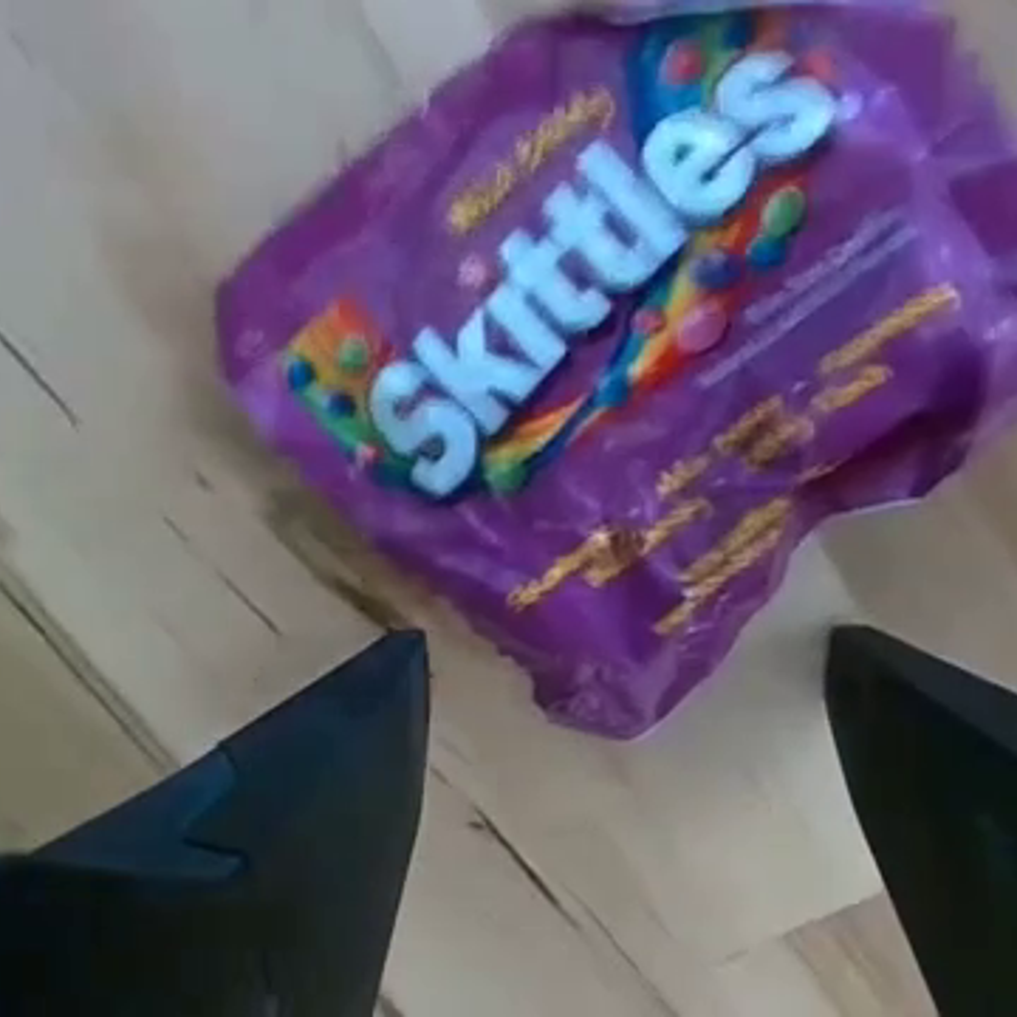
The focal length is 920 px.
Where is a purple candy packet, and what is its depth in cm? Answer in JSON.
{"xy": [702, 272], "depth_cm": 9.3}
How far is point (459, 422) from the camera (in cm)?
10.1
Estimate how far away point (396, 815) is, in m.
0.088
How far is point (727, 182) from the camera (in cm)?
9.1
